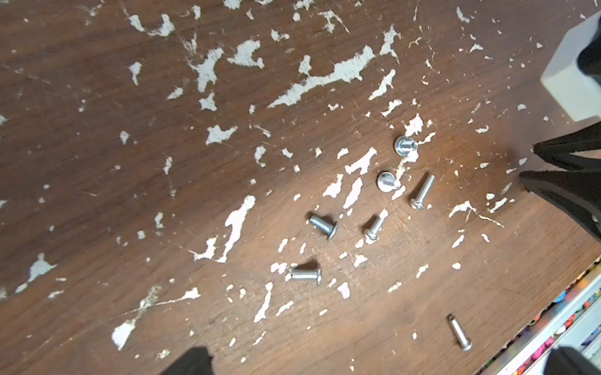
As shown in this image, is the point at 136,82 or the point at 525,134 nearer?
the point at 136,82

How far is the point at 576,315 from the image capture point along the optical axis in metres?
0.26

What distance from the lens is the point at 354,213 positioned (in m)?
0.21

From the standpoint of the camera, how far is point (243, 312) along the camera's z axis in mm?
198

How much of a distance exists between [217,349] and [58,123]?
0.12m

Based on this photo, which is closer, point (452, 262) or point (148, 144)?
point (148, 144)

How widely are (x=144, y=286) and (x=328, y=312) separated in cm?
9.4

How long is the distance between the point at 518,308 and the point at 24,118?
0.31m

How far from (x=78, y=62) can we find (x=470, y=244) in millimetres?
237

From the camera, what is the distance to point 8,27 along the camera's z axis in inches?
6.54

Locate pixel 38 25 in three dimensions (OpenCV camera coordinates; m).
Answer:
(-0.105, -0.064, 0.168)

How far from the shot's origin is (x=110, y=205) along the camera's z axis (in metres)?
0.18

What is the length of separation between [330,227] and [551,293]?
20.2 centimetres

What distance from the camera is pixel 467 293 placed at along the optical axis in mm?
232

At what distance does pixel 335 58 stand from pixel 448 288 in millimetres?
159

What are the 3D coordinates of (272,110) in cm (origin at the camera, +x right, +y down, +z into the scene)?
(-1.3, -3.9, 19.1)

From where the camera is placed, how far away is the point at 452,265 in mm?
226

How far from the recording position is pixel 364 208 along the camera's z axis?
0.21 meters

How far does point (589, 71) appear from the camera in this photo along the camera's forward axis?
0.11 meters

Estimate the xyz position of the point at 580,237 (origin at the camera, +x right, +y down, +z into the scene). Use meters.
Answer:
(0.236, 0.041, 0.255)

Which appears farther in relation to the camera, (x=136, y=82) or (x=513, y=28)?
(x=513, y=28)

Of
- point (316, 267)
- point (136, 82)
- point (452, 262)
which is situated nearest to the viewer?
point (136, 82)

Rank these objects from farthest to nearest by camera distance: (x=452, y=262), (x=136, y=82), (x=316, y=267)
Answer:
(x=452, y=262) → (x=316, y=267) → (x=136, y=82)
